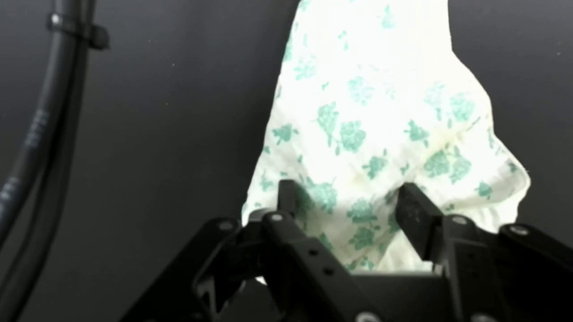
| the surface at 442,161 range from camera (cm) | 16.5 |
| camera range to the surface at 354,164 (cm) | 15.8 |
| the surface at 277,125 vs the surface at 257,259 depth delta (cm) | 4.7 |
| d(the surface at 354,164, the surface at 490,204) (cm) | 7.5 |
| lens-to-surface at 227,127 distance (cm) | 18.0 |
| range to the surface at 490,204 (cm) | 16.8 |
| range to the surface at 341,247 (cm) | 16.8 |
